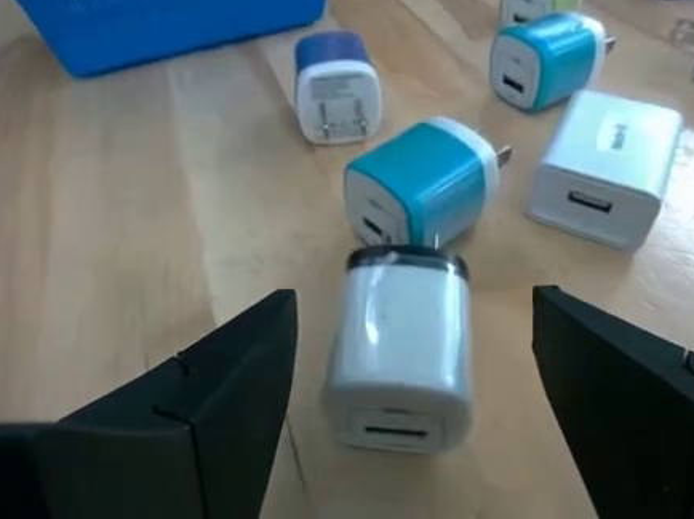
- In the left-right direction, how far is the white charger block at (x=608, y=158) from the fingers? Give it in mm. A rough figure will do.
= right by 56
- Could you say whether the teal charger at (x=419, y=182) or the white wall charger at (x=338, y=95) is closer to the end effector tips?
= teal charger
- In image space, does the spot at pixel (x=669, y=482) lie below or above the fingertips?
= below
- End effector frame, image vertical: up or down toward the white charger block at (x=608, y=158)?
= up
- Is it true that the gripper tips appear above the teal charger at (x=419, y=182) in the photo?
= no
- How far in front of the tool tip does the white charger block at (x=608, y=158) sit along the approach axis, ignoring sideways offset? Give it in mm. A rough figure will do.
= 51
